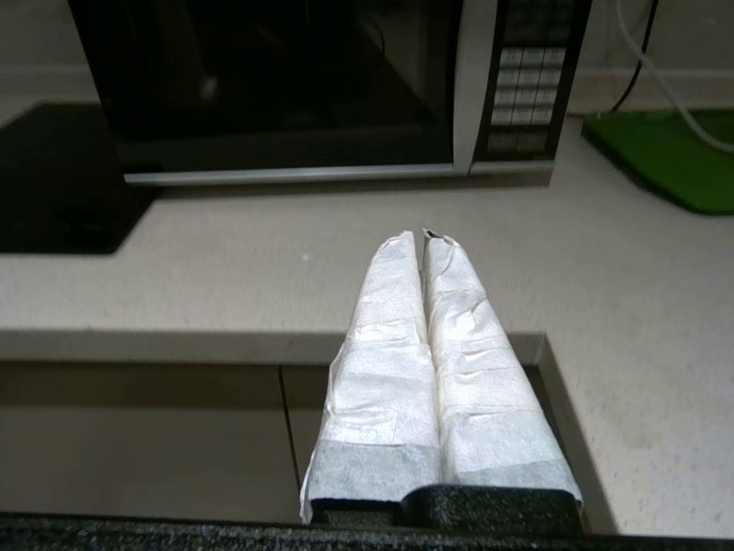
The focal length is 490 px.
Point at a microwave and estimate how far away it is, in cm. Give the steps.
Position in the image: (261, 90)
Endpoints: (98, 92), (569, 92)
Size in the image = 569 - 98 = 471 px
Real size ≈ 48.6 cm
Depth = focal length · real size / size in the image = 490 · 48.6 / 471 = 50.6 cm
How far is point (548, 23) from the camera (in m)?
0.47
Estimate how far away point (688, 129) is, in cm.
72.2
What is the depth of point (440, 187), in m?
0.60
